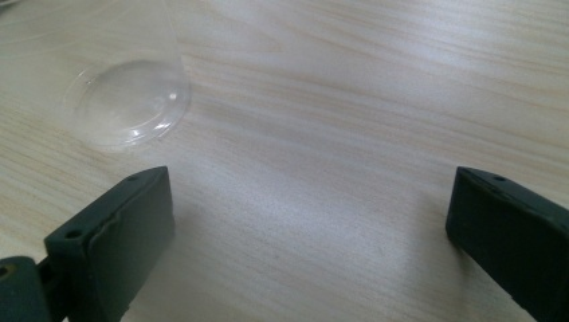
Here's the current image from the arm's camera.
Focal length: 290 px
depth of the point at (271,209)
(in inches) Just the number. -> 4.1
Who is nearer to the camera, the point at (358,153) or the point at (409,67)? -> point at (358,153)
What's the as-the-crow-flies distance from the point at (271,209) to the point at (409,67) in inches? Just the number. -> 3.6
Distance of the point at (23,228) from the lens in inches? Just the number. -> 3.9
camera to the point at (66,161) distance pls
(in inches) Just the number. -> 4.4
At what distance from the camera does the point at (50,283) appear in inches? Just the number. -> 2.1
